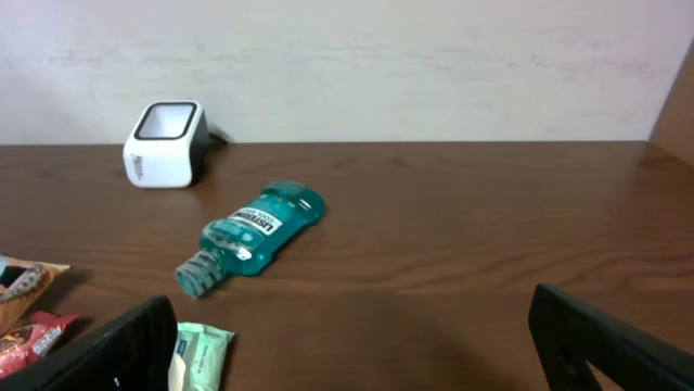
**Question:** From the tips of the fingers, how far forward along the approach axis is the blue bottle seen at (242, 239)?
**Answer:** 213 mm.

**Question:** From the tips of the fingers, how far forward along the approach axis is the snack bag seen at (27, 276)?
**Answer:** 158 mm.

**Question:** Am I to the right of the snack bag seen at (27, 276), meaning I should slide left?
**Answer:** Yes.

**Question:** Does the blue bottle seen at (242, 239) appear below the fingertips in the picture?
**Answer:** No.

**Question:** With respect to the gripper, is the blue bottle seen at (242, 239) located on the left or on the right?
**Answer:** Left.

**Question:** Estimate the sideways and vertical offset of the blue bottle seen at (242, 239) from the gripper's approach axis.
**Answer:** Left: 98 mm / down: 107 mm.

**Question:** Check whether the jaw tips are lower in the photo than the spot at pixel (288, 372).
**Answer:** No.

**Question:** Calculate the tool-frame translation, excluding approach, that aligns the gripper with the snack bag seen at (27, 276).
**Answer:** Left: 261 mm / down: 109 mm.

